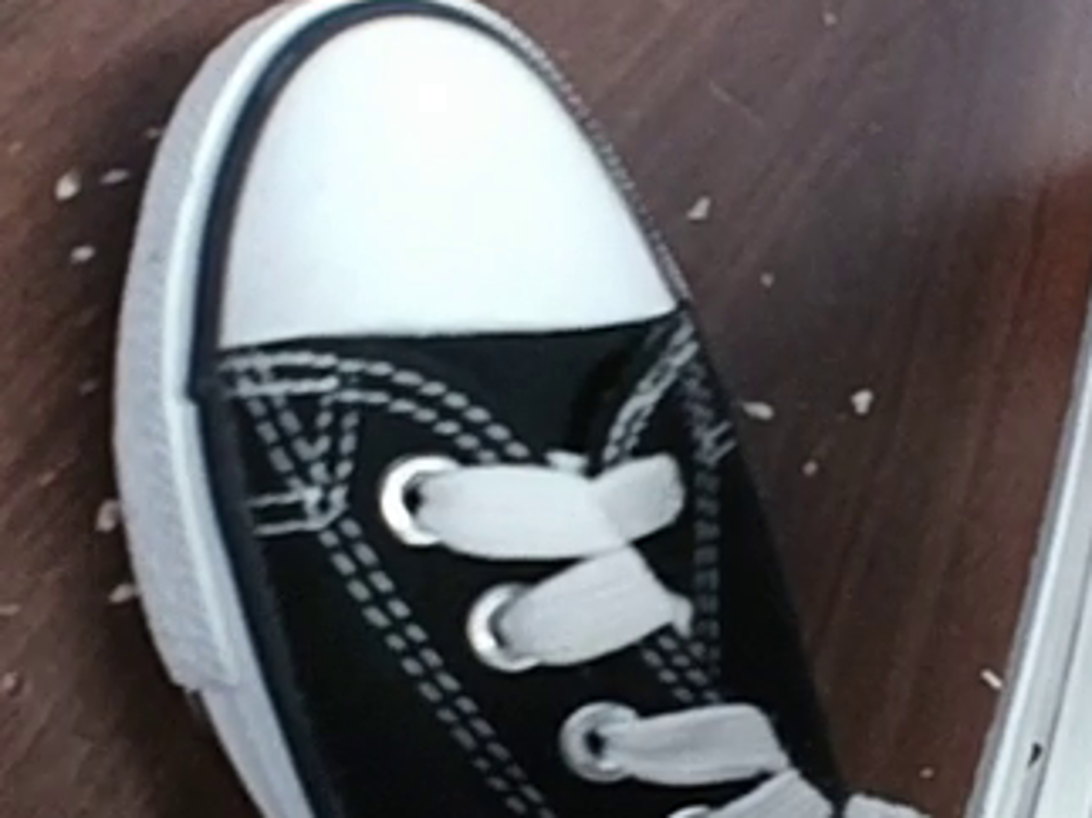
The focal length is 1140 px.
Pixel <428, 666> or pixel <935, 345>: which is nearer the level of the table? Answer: Pixel <935, 345>
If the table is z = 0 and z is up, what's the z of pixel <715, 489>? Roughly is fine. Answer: 3 cm
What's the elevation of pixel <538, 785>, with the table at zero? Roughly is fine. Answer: 3 cm
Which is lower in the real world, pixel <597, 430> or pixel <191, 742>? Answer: Pixel <191, 742>
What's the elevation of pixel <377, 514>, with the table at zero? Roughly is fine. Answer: 4 cm
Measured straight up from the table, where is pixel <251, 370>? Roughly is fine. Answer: 3 cm
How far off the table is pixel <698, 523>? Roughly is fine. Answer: 3 cm
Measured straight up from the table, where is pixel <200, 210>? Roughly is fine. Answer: 3 cm
